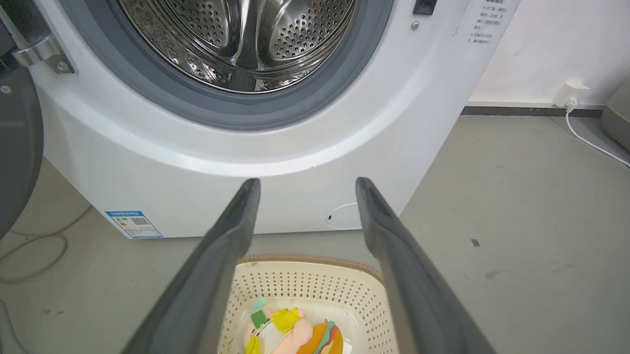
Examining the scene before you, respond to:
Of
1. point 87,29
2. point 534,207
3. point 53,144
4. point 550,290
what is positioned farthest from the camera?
point 534,207

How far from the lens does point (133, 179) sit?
388mm

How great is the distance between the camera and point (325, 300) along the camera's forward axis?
47.2cm

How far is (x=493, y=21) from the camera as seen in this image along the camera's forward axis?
0.25 m

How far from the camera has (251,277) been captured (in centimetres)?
42.0

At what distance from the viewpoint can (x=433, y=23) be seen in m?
0.27

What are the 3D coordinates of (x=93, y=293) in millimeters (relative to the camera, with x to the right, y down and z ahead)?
(-453, 254, 477)

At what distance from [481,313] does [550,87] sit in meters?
0.98

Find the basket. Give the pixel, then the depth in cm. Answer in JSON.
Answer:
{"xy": [315, 280], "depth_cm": 42.8}

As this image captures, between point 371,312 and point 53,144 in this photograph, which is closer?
point 53,144

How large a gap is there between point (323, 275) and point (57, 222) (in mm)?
688

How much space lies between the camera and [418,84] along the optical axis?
30.7 cm

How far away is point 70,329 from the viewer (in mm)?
430

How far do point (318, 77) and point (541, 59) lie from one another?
0.99 m

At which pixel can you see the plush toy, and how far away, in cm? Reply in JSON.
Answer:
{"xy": [296, 334], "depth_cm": 37.9}

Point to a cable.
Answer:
[34,238]

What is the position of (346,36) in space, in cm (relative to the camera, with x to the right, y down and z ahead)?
(4.2, -16.7, 29.3)

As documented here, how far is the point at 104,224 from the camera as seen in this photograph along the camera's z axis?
58.2cm

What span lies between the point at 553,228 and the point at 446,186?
0.30m

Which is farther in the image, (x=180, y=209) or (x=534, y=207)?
(x=534, y=207)
